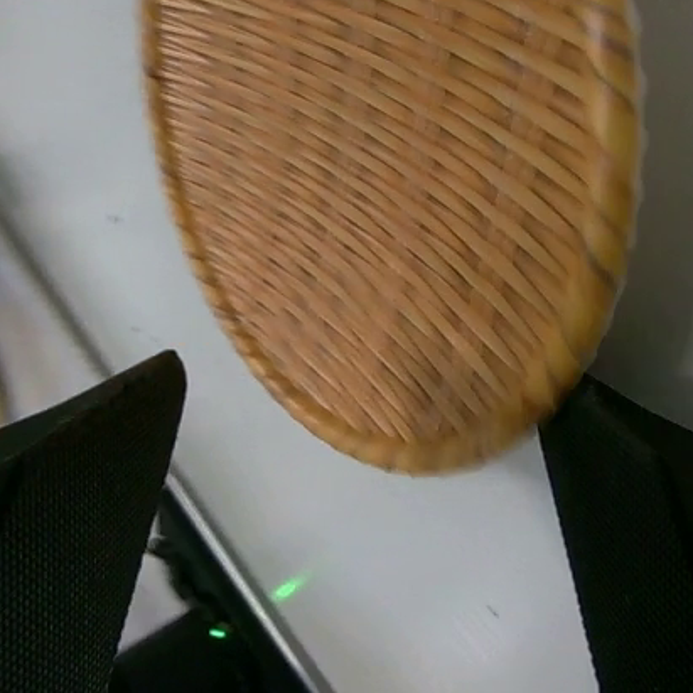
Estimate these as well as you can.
Which way, and how far, should the hand shift sideways to be centered on the orange-brown woven disc seen at 392,76? Use a full sentence.
The left-right offset of the orange-brown woven disc seen at 392,76 with respect to the end effector is 7mm to the right.
If the gripper moves 20mm in the direction it points, is it still short of the orange-brown woven disc seen at 392,76, or not? Answer yes or no.
Yes.
